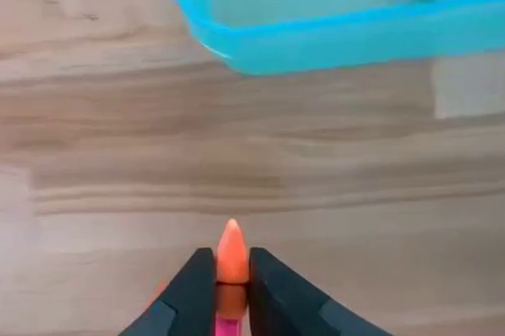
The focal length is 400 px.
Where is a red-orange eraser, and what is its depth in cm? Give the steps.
Position in the image: (231, 250)
Edge pixels: (232, 218), (232, 283)
Span in pixels = 283 - 218 = 65 px
Physical span ≈ 1.7 cm
Depth = focal length * physical span / span in pixels = 400 * 1.7 / 65 = 10.5 cm
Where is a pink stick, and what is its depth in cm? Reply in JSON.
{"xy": [226, 326], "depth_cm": 10.3}
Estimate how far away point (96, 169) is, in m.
0.17
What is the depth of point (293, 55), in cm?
15.9
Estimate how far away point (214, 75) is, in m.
0.16
